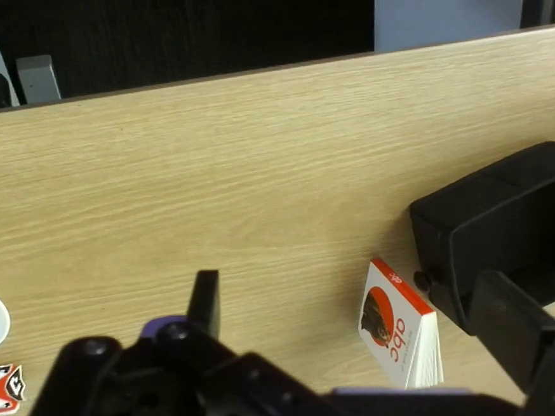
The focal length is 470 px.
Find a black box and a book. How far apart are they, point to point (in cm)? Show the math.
Black box: pixel (517, 221), depth ≈ 50.3 cm
Book: pixel (399, 334), depth ≈ 43.8 cm
Difference across the image ≈ 18.3 cm
Depth difference = 50.3 - 43.8 = 6.5 cm
Distance = sqrt(difference across the image^2 + depth difference^2) = sqrt(18.3^2 + 6.5^2) = 19.4 cm
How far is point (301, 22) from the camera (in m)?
1.170
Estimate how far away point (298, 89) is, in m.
0.402
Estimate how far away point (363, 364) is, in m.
0.551
